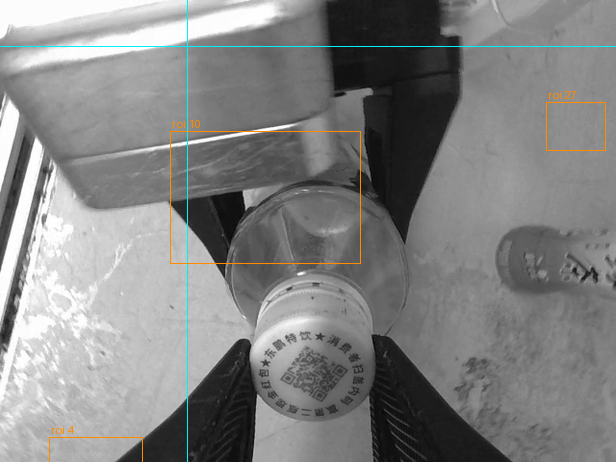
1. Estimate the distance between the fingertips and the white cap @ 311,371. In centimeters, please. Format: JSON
{"answer_cm": 1.2}
